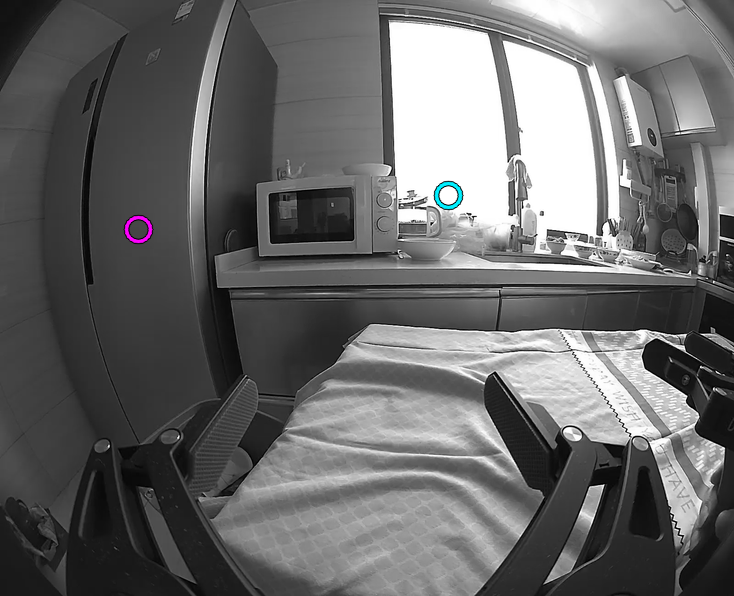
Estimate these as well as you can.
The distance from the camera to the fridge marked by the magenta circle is 543 millimeters.
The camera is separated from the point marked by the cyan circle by 1285 millimeters.
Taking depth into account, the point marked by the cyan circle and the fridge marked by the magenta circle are 1281 millimeters apart.
